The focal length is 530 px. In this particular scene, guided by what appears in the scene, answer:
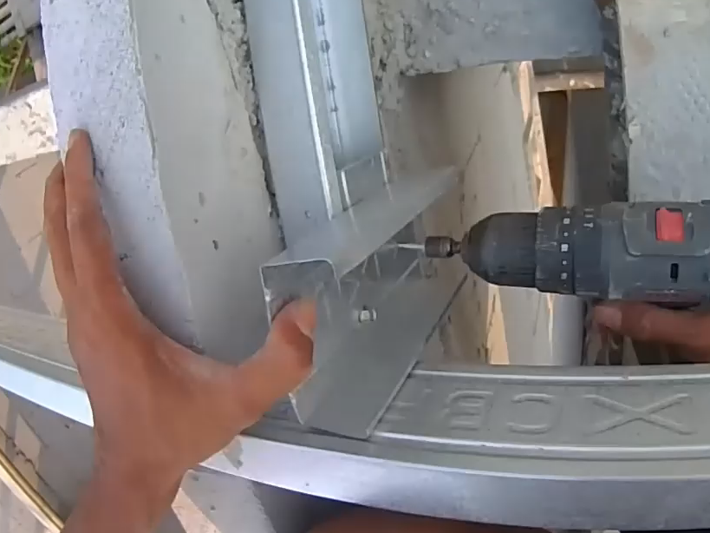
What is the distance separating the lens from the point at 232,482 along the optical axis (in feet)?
0.860

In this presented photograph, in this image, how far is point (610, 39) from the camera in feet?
1.007

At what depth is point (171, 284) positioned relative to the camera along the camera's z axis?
0.227m

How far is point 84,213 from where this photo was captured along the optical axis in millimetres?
205

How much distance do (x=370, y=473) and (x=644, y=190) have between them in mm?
262

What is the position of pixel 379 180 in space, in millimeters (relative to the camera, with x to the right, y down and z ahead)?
(14, -50, 306)

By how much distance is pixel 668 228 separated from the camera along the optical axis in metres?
0.225

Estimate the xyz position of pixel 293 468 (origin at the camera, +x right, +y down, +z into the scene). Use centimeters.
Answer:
(-2.9, 9.1, 22.7)

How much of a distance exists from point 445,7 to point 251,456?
0.348 m

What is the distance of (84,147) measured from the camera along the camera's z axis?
21.5 centimetres

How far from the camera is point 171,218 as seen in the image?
21.9cm

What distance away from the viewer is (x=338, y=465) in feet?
0.702

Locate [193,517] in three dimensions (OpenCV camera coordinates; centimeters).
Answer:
(-10.2, 15.6, 29.5)

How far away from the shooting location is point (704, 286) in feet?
0.722
